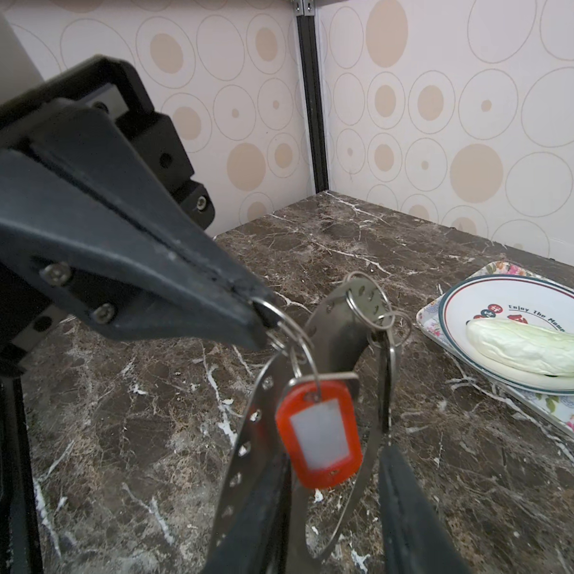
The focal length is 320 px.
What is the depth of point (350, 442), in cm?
9.1
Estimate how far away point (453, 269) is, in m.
0.541
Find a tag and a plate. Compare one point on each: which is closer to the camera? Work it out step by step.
Tag: pixel (317, 425), depth ≈ 8.8 cm
Plate: pixel (534, 302), depth ≈ 44.0 cm
Comparison: 8.8 < 44.0
Closer to the camera: tag
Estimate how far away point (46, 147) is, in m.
0.085
